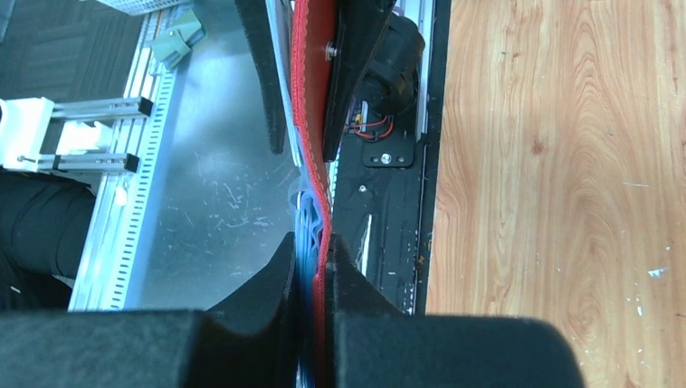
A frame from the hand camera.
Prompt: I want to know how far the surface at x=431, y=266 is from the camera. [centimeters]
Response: I'd say 47.5 cm.

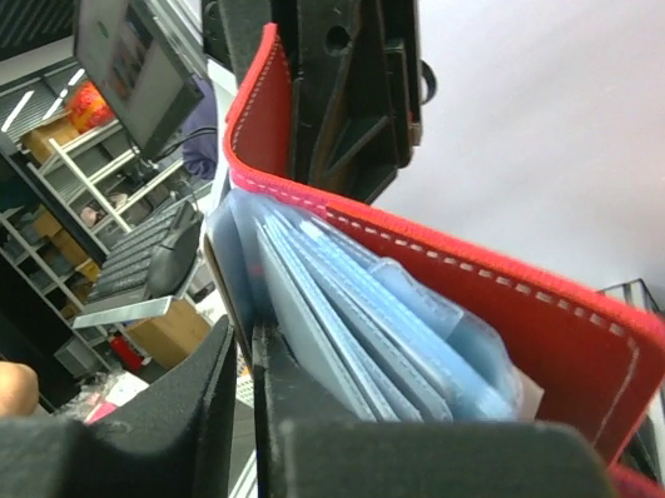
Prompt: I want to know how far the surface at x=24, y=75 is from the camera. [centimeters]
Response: I'd say 422.4 cm.

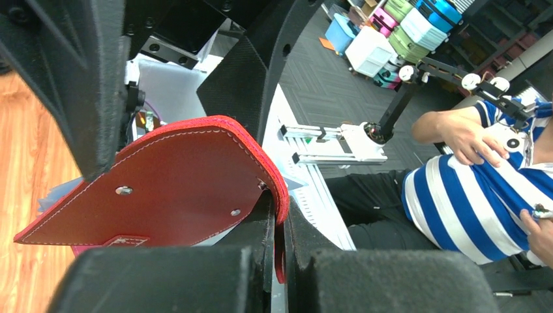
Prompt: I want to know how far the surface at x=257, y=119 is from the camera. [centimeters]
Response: I'd say 15.8 cm.

